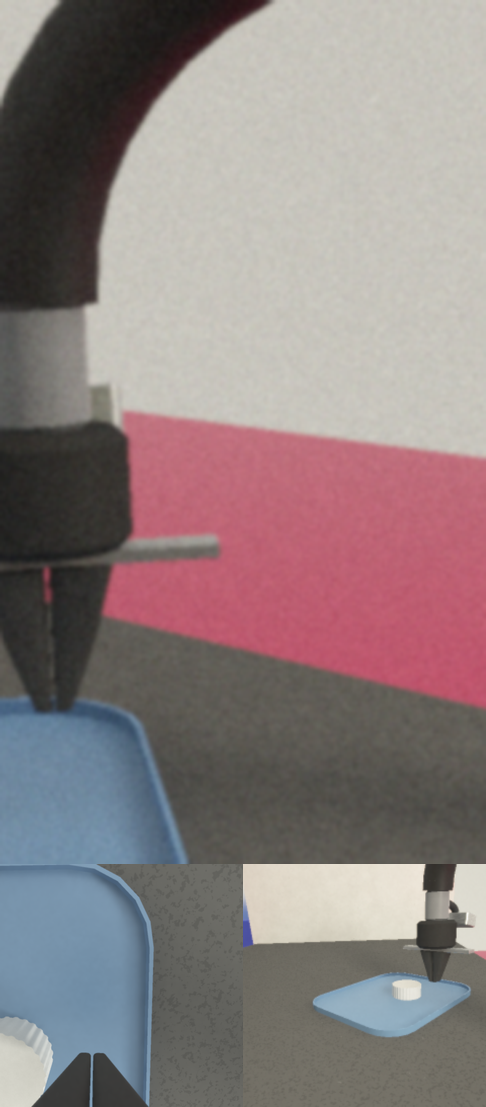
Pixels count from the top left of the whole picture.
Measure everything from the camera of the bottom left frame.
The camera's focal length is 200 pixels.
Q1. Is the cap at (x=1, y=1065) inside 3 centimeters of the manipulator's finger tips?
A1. no

